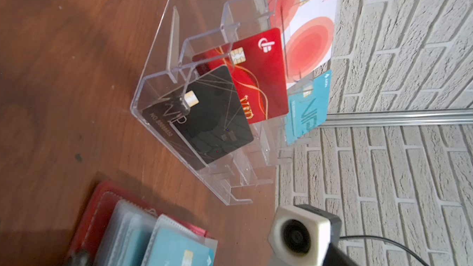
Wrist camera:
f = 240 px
For alignment with the black VIP card at [214, 128], how should the TCP move across and up or down in its own frame? A rough figure will do.
Right: 1 centimeter and up: 1 centimeter

What lateral offset do the fingertips have to make up to be aligned with the red card at [254, 62]?
1: right: 3 centimeters 2: left: 3 centimeters
1: right: 3 centimeters

Is it an upward or downward move in the gripper's image to point at the red card at [254, 62]?
1: down 2: up
2: up

Please report the distance between the lens and the black VIP card at [214, 128].
1: 17 centimeters 2: 34 centimeters 3: 8 centimeters
1: 17 centimeters

Determine if the end effector, advanced 6.1 centimeters along its pointing direction, would still be short of the red card at [254, 62].
1: No 2: Yes
2: Yes

